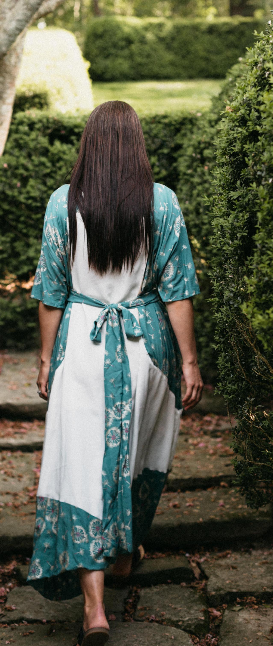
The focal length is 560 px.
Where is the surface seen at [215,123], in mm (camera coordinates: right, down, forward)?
(544, -1370, 3850)

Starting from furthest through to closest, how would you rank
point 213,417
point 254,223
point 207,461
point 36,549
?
point 213,417
point 207,461
point 36,549
point 254,223

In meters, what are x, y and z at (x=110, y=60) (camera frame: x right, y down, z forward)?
(-0.74, -7.58, 16.14)

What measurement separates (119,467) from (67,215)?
1006mm

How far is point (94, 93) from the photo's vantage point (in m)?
13.6

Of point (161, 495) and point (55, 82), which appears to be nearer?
point (161, 495)

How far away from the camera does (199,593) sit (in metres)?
2.69

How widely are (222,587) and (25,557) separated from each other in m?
1.04

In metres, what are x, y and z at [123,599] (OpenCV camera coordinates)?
(-0.06, 1.32, 2.67)

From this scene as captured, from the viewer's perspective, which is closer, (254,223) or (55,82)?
(254,223)

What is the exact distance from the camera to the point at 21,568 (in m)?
2.80

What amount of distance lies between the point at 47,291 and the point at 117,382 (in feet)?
1.57

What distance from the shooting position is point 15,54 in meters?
3.93

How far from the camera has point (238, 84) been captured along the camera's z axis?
6.27 ft

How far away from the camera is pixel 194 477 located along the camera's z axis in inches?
135

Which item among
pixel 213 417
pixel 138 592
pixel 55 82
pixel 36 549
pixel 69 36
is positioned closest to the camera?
pixel 36 549

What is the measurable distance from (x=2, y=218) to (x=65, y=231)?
2.77 m

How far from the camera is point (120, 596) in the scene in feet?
8.84

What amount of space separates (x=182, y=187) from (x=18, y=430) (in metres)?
2.17

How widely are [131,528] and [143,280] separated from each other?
981 mm

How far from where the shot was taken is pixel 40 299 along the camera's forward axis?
7.67ft

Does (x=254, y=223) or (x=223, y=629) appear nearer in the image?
(x=254, y=223)

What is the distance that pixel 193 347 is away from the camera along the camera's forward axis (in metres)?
2.37
